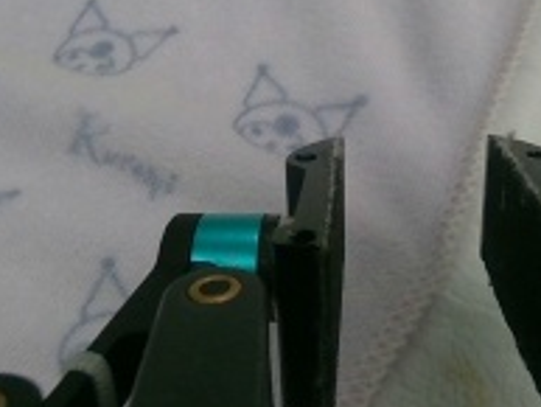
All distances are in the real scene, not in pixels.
Between pixel (410,144) and pixel (458,113), the distance is 1.3 centimetres.
The range from the camera to pixel (379,391) is 10.9 centimetres.
Seen from the camera, pixel (491,85) lies at a depth of 13.3 centimetres.
The depth of pixel (458,113) is 13.1 centimetres.
Checking pixel (410,144) against pixel (91,99), the farther from the camera turns out to be pixel (91,99).
In this image, the depth of pixel (368,374) is roughly 11.1 centimetres.
The picture puts pixel (410,133) at a depth of 13.1 centimetres.
